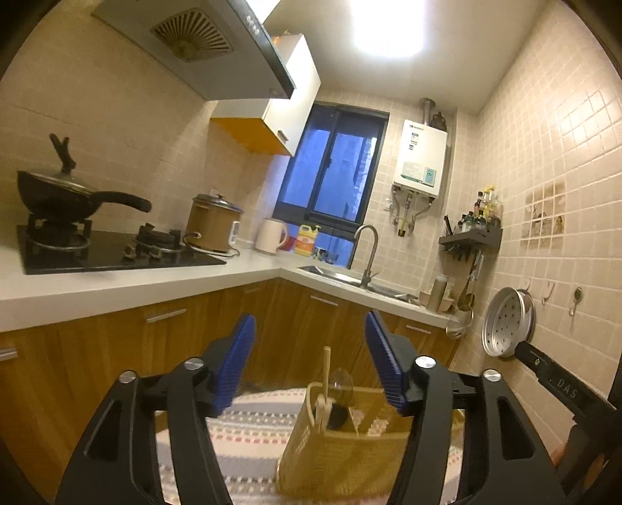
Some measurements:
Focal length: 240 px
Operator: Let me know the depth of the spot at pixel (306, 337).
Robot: Roughly 1184 mm.
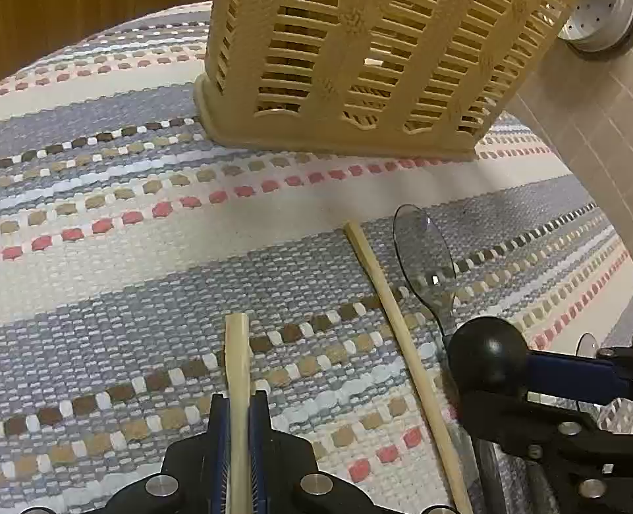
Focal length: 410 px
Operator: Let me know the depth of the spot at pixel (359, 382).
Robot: Roughly 146 mm.
